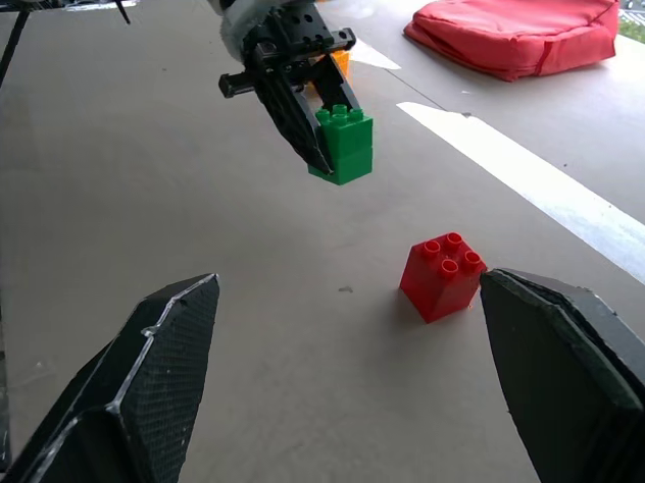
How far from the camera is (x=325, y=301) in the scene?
237 millimetres

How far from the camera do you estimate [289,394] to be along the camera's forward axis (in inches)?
7.76

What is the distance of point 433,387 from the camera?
204 mm

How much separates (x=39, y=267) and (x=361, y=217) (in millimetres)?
209

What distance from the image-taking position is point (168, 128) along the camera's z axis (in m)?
0.351

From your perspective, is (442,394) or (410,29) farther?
(410,29)

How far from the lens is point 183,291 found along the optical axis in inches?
3.24

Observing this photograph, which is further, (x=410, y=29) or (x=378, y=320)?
(x=410, y=29)

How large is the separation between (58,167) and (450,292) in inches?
11.94

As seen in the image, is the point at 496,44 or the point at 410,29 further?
the point at 410,29

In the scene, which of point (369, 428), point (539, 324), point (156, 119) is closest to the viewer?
point (539, 324)

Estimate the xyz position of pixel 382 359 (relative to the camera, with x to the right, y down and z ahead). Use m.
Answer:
(0.032, 0.063, 0.214)

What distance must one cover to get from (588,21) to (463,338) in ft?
1.587

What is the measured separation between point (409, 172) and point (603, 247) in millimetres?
147

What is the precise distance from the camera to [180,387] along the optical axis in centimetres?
7.6

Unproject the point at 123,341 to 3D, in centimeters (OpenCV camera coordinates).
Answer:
(-3.3, 1.7, 6.7)

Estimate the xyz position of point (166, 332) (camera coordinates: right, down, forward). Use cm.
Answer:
(-2.8, 1.6, 7.1)

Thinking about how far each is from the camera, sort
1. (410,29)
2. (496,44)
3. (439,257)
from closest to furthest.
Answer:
(439,257) < (496,44) < (410,29)

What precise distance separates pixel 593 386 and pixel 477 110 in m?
0.400

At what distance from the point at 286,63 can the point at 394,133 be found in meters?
0.153

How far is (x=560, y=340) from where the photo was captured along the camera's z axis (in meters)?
0.068

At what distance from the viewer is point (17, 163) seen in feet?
1.015

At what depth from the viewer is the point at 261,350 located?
0.697 feet
